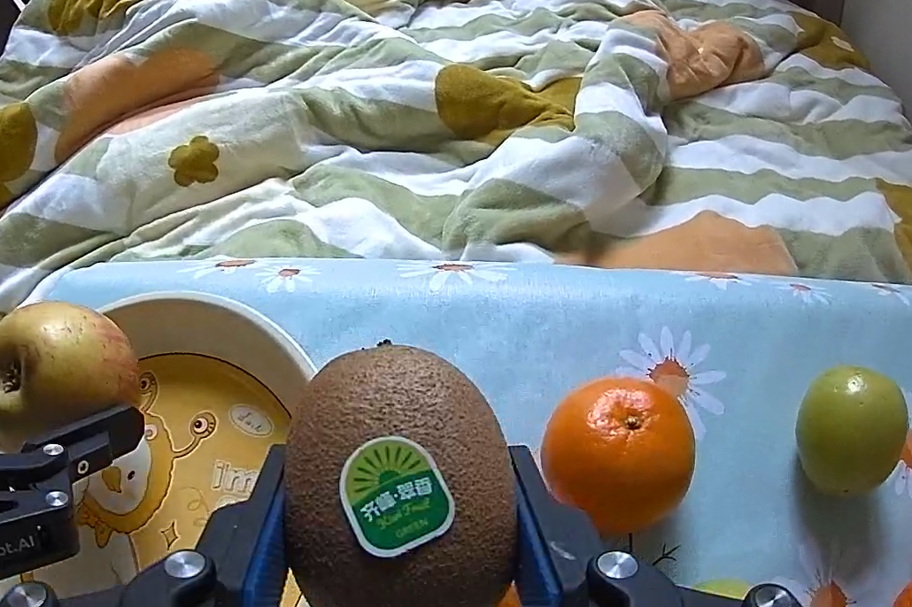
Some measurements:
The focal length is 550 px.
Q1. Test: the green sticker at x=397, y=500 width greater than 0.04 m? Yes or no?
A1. No

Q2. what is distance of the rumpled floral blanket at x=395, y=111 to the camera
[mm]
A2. 594 mm

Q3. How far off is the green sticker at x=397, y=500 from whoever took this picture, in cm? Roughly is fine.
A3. 9 cm

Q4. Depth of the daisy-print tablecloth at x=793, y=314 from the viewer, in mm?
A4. 224 mm

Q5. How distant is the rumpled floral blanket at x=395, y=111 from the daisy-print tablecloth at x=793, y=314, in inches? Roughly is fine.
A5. 19 in

